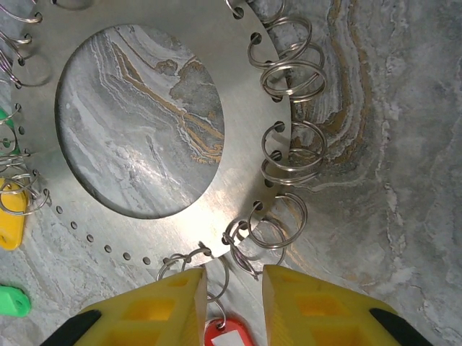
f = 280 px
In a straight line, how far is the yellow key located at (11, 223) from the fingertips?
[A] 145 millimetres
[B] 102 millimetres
[A]
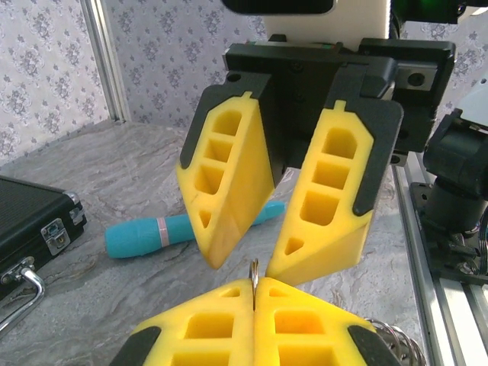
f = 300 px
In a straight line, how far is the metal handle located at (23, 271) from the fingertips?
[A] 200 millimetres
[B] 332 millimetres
[B]
